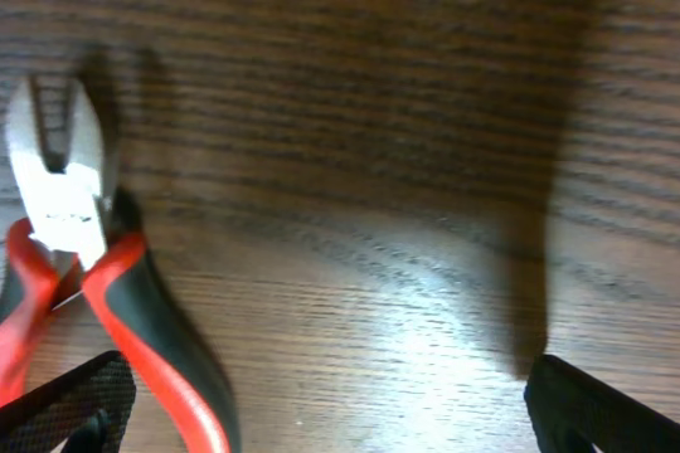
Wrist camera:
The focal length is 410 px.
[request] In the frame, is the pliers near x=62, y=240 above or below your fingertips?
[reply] above
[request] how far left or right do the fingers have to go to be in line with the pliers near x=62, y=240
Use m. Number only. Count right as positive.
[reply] -0.047
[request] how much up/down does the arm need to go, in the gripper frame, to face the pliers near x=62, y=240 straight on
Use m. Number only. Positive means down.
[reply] -0.038
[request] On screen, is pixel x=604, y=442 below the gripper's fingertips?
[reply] yes
